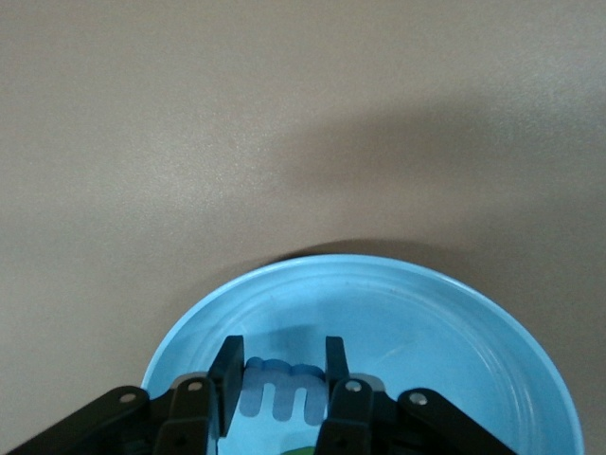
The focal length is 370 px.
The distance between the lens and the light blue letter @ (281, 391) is 15.0 centimetres.
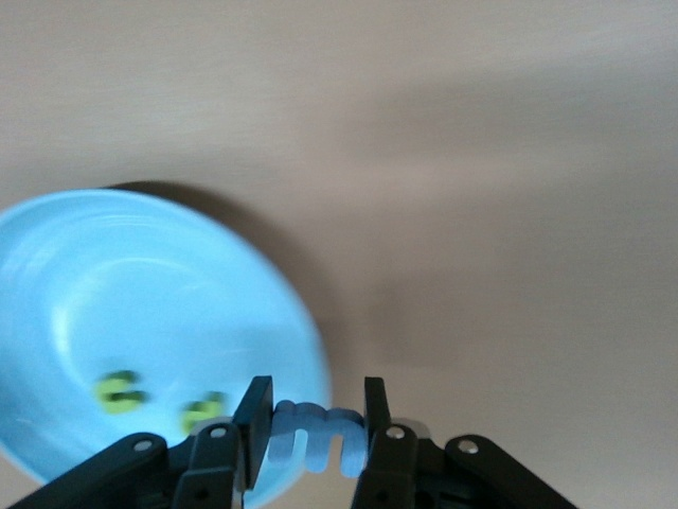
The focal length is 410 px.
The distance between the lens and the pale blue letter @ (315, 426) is 15.0 centimetres.
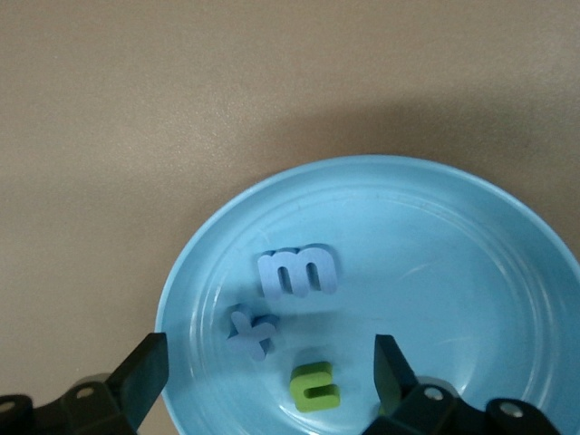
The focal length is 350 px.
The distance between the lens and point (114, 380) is 11.5 centimetres.
